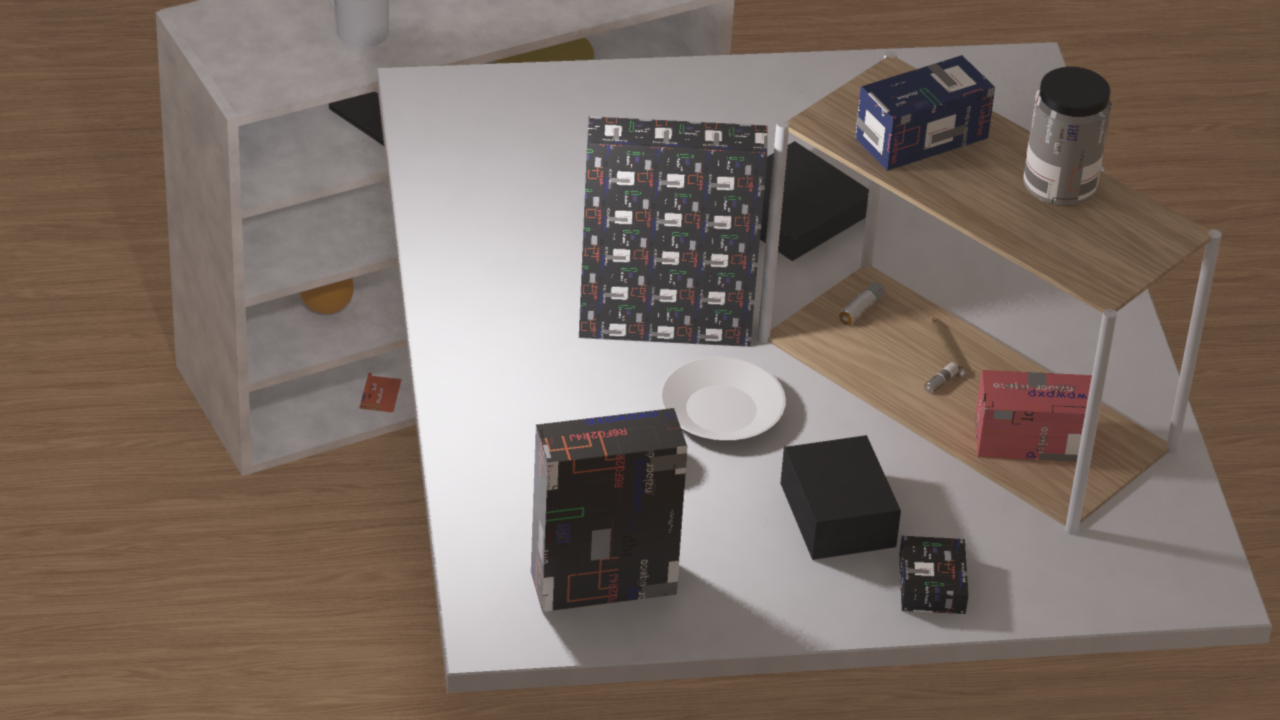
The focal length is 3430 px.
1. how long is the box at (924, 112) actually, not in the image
approx. 0.5 ft
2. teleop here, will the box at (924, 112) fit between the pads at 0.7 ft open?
yes
